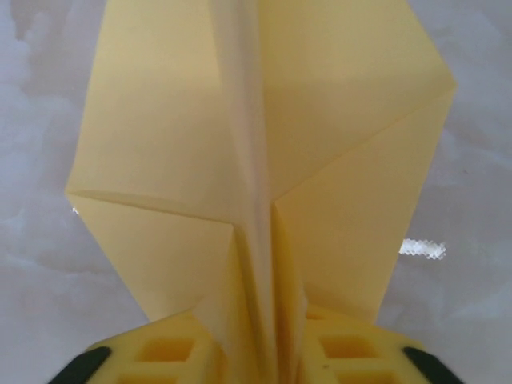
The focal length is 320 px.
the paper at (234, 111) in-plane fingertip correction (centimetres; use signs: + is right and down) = -1, -5
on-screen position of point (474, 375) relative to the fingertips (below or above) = below
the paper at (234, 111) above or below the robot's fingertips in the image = above
